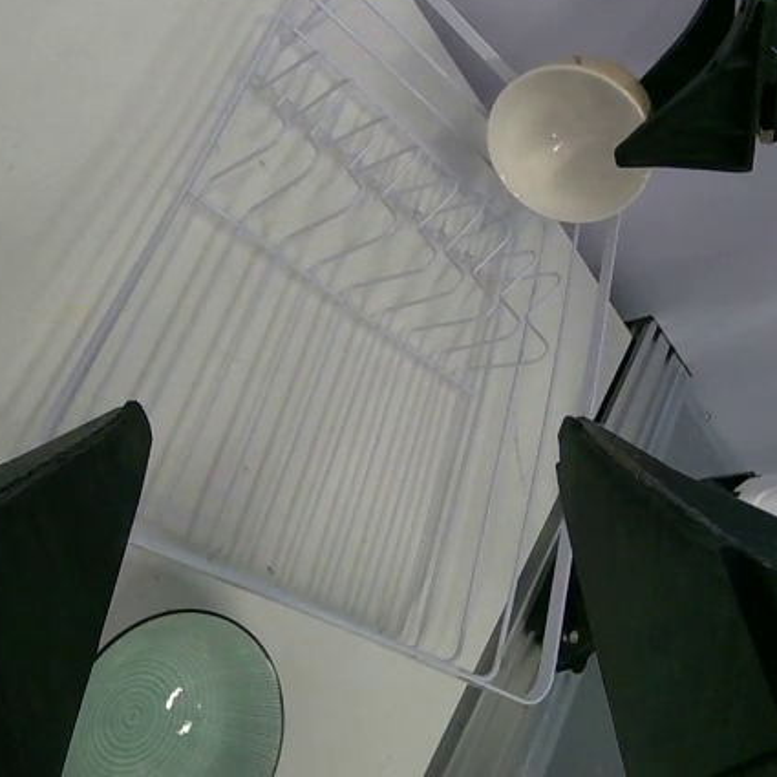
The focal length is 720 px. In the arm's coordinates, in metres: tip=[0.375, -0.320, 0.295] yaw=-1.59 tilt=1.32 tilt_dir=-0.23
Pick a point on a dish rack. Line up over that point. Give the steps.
Dish rack: at (339, 311)
Going straight down, the gripper lands at: (20, 530)
Offset right in the image ≈ 0.184 m
Offset up in the image ≈ 0.168 m
Image right, in the arm's axes = (cos(yaw), sin(yaw)) = (cos(-1.59), sin(-1.59)) = (-0.019, -1.000)
Image up, in the arm's axes = (-sin(yaw), cos(yaw)) = (1.000, -0.019)
Move = offset right * image right + offset up * image up = 0.184 * (-0.019, -1.000) + 0.168 * (1.000, -0.019) = (0.165, -0.187) m
Target = tip + move = (0.375, -0.320) + (0.165, -0.187) = (0.540, -0.507) m
Distance to move = sqrt(0.165^2 + (-0.187)^2) = 0.249 m
Lined up already (within 0.02 m)? 0.249 >= 0.02, so no
